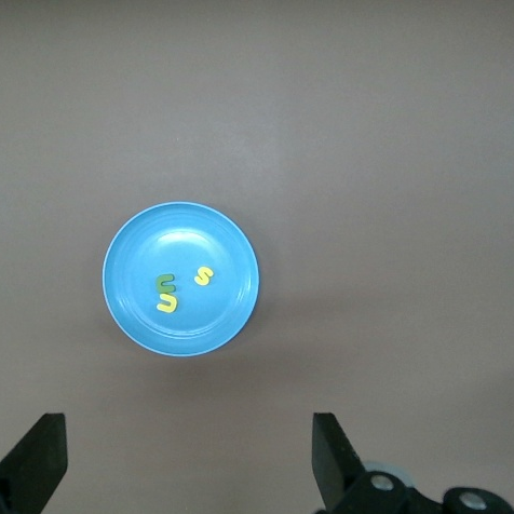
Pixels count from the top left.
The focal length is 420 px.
teleop here, will the blue plate fit between the pads at 0.26 m open? -> Yes
